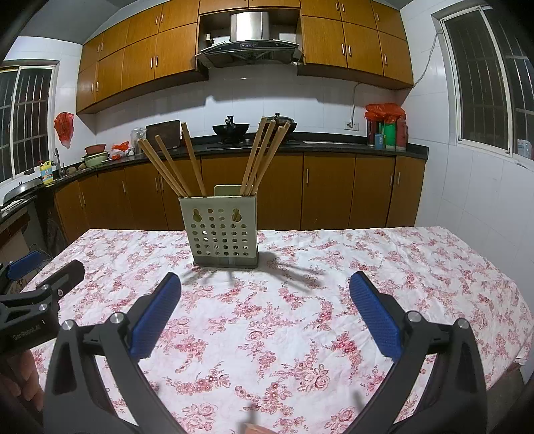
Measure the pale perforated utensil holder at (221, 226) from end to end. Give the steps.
Actual size ≈ 15.5 cm
Endpoints: (217, 185), (219, 266)
Size in pixels = √((219 − 217)² + (266 − 185)²) = 81 px
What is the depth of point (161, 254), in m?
0.414
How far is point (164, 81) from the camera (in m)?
1.454
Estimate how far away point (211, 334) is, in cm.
24.0
